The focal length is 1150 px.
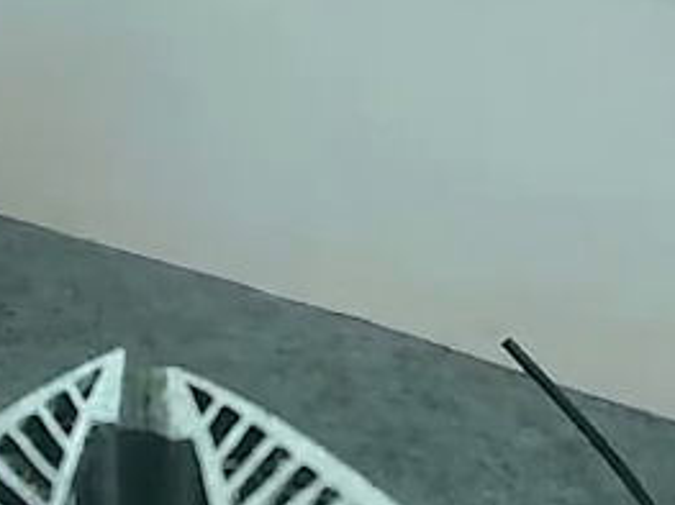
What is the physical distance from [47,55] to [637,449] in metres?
0.305

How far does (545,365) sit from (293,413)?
11.8 cm

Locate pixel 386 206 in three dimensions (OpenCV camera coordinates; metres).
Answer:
(0.020, -0.019, 0.487)

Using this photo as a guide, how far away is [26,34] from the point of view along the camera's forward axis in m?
0.462

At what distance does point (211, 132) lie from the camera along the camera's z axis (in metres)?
0.478

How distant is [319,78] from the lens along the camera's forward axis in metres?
0.445

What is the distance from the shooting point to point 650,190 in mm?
449

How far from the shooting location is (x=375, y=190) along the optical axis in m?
0.481

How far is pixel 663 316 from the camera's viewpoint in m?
0.496

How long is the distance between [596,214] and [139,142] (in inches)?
7.51

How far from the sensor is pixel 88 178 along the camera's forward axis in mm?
515

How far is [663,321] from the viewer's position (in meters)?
0.498

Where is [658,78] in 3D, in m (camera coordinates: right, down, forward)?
(0.111, -0.061, 0.411)

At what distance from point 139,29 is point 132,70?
0.072ft

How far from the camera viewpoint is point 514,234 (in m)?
0.481

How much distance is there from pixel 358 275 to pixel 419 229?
0.142 ft

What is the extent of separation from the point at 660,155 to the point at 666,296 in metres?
0.075

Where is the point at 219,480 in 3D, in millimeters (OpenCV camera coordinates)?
(-11, 22, 112)
